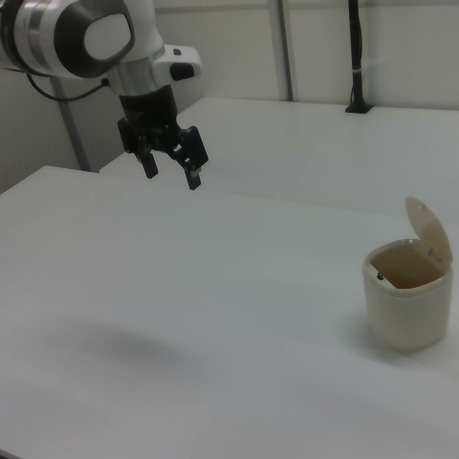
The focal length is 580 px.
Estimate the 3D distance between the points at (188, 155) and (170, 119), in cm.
5.8
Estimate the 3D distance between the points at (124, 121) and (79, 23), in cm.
24.3
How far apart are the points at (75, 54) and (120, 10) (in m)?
0.082
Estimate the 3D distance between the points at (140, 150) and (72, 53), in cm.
24.7
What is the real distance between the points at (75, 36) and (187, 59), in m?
0.171
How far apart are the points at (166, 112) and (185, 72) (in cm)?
6.6
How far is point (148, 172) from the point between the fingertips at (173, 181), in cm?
4.6
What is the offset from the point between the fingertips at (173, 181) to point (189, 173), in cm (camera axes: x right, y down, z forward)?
3.3, -0.8, -4.7
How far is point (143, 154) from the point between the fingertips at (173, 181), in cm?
6.2
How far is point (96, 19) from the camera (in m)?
0.671
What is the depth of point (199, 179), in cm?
89.7
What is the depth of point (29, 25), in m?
0.678
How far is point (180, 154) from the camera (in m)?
0.867
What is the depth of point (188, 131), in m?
0.836
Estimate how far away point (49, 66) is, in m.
0.694
